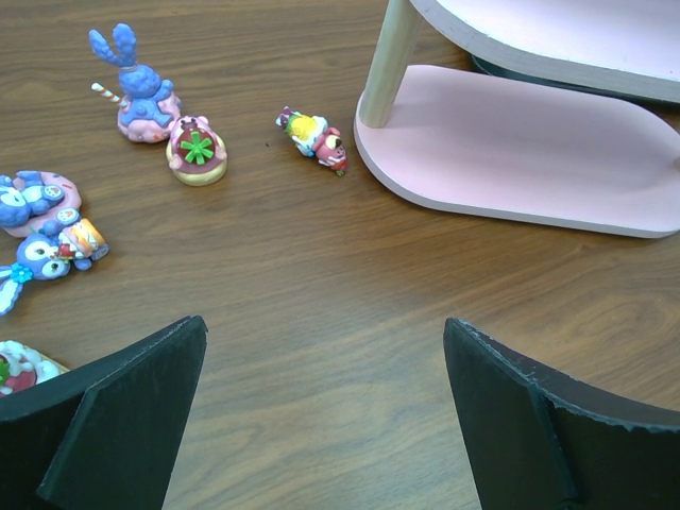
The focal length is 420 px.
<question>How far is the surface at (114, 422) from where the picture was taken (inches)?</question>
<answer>3.5</answer>
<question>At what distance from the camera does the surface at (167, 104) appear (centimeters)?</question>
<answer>38.4</answer>
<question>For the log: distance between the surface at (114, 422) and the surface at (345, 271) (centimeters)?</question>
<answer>29.0</answer>
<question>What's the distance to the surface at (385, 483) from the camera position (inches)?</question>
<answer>12.2</answer>
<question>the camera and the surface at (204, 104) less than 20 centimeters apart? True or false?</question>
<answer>false</answer>
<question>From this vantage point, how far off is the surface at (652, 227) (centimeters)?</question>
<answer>41.7</answer>
